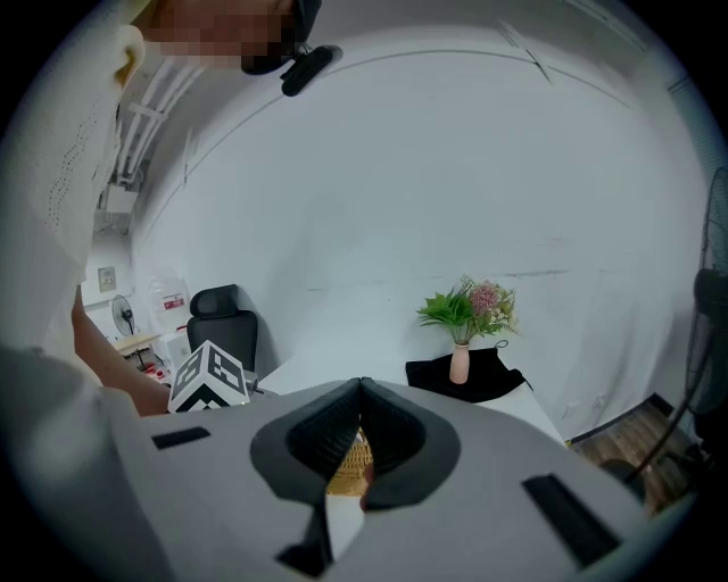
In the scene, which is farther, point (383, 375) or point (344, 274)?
point (344, 274)

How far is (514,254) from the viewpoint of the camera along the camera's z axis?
0.448m

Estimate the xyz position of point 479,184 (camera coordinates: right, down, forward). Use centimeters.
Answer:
(37.9, -35.7, 44.2)

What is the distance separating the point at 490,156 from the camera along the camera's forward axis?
0.408 metres

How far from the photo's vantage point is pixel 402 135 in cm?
47.5

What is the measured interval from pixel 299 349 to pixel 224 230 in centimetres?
77.4

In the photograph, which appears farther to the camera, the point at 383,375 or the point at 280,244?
the point at 280,244

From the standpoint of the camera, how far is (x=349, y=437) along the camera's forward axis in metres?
0.089

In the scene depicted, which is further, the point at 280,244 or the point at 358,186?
the point at 280,244

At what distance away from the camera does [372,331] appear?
0.627m

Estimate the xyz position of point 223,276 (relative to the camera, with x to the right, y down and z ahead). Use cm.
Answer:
(-79.9, -9.7, 82.1)

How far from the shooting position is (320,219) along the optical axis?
0.610m

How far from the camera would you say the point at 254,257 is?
0.729 meters

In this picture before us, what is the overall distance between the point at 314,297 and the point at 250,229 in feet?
1.561

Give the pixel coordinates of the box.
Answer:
(354,456)

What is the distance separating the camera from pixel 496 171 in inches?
16.30

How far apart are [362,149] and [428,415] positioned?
74.3 cm

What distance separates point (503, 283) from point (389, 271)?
1.271 feet
